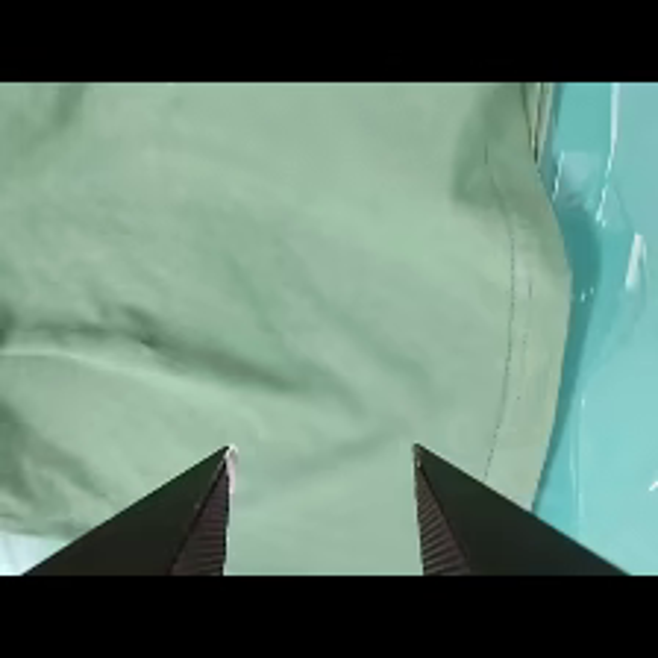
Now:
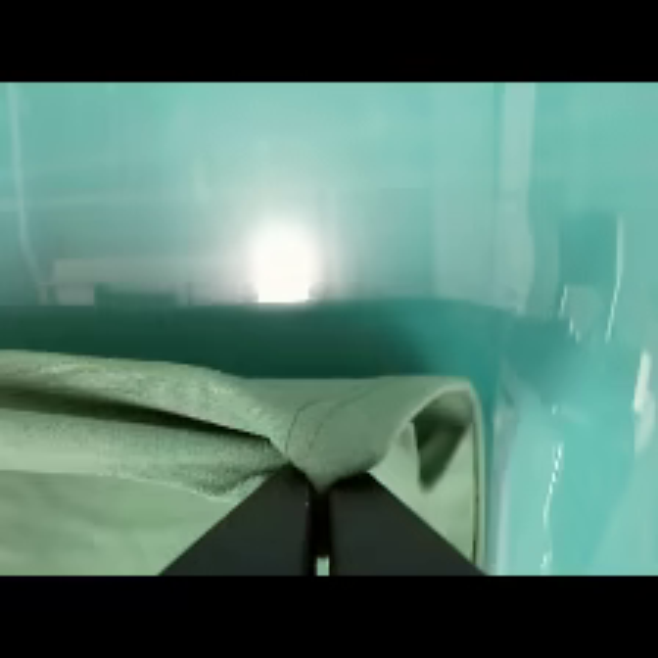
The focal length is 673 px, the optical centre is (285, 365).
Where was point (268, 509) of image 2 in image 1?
on the gripper
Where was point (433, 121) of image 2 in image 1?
out of view
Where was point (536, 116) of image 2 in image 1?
out of view
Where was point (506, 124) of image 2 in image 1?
out of view
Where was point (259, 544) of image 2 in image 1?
on the gripper
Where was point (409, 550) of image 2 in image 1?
on the gripper
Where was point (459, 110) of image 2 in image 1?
out of view
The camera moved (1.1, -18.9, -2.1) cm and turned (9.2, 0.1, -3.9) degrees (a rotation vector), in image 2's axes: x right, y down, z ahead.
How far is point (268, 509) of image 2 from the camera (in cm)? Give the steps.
Same point in image 1: it moves with the camera, so can't triangulate
Estimated depth ≈ 12.8 cm
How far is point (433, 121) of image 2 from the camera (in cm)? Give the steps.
Same point in image 1: out of view, so can't triangulate
Estimated depth ≈ 23.1 cm
